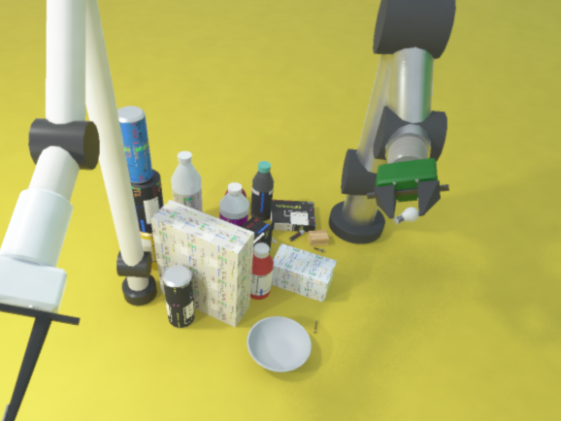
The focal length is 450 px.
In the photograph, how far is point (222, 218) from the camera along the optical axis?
1.00m

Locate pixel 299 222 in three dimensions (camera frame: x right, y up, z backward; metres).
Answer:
(0.045, -0.031, -1.111)

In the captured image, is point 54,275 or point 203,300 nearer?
point 54,275

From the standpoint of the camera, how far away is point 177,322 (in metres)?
0.85

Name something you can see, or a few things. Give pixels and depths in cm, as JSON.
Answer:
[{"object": "can", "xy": [179, 296], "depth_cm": 80.3}, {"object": "block", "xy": [317, 238], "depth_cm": 107.2}, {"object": "box", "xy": [303, 272], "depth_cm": 93.3}]

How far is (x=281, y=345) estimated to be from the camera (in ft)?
2.82

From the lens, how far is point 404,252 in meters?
1.10

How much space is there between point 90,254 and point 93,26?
58.5 cm

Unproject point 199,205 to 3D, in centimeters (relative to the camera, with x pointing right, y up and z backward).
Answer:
(-18.8, 1.2, -103.9)

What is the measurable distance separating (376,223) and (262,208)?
27.7cm

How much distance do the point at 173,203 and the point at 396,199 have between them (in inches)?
15.60

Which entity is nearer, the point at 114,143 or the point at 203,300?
the point at 114,143

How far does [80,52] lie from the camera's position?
487 millimetres

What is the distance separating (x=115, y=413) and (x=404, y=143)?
68.2cm

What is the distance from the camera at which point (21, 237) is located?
40.2 cm

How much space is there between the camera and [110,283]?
93.8cm

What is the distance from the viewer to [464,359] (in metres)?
0.88
